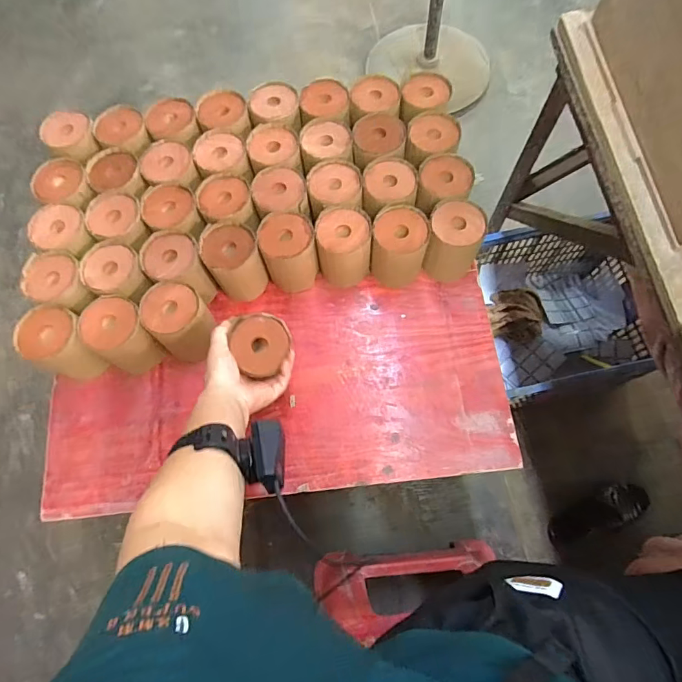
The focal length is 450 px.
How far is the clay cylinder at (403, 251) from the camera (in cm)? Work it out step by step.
Edges: (399, 205), (399, 287)
Physical span ≈ 12.9 cm
Apparent span = 287 - 205 = 82 px
Distance from the camera = focal length × physical span / apparent span = 450 × 12.9 / 82 = 70.8 cm
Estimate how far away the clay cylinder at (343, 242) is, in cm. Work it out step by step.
Edges: (343, 208), (343, 287)
Physical span ≈ 12.5 cm
Apparent span = 287 - 208 = 79 px
Distance from the camera = focal length × physical span / apparent span = 450 × 12.5 / 79 = 71.2 cm
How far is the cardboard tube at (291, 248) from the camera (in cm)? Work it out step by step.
Edges: (288, 212), (288, 293)
Physical span ≈ 12.7 cm
Apparent span = 293 - 212 = 81 px
Distance from the camera = focal length × physical span / apparent span = 450 × 12.7 / 81 = 70.6 cm
